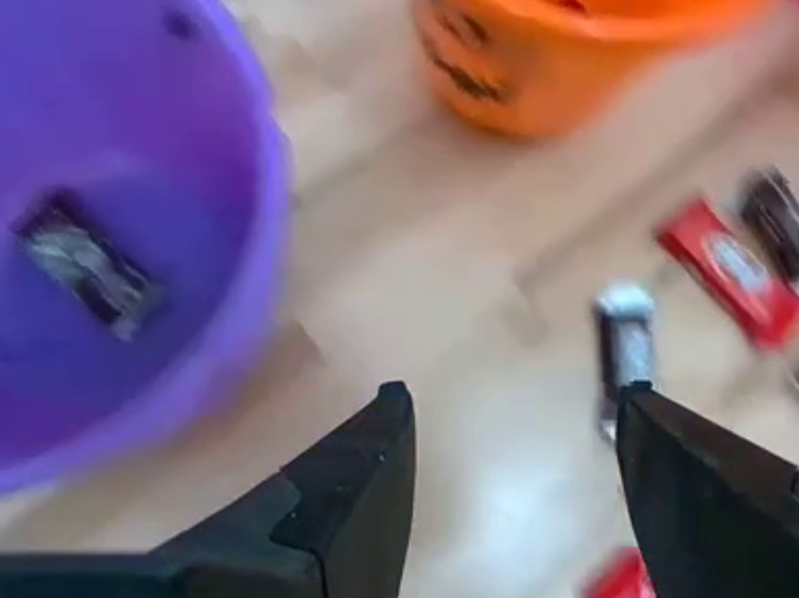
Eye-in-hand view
Sideways move to line up with the dark bar seen at 91,267, please. Use a full sentence. -> The left-right offset of the dark bar seen at 91,267 with respect to the end effector is 17.1 centimetres to the left.
Please report the distance between the lens and the purple bucket seen at 19,229. Use a full sentence. -> The purple bucket seen at 19,229 appears at a camera distance of 29.2 centimetres.
How far must the jaws travel forward to reach the level of the dark bar seen at 91,267? Use a full sentence. -> Along the gripper's pointing direction, the dark bar seen at 91,267 lies ahead of the fingertips by 18.1 centimetres.
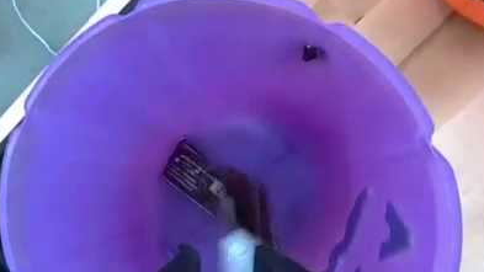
Sideways move to line up with the purple bucket seen at 101,113, please. Use a full sentence. -> The left-right offset of the purple bucket seen at 101,113 with respect to the end effector is 5.4 centimetres to the left.
Please report the distance between the lens and the purple bucket seen at 101,113. Use a full sentence. -> The purple bucket seen at 101,113 appears at a camera distance of 19.6 centimetres.
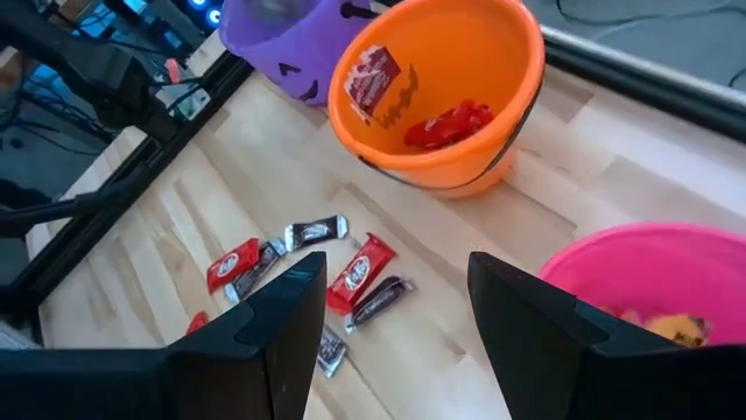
Sideways move to line up with the pink bucket seen at 653,280, please. Use a full sentence. -> The left-right offset of the pink bucket seen at 653,280 with respect to the end effector is 17.2 centimetres to the right.
Please report the distance between the lens and the orange bucket seen at 467,70. Use a full sentence. -> The orange bucket seen at 467,70 appears at a camera distance of 36.1 centimetres.
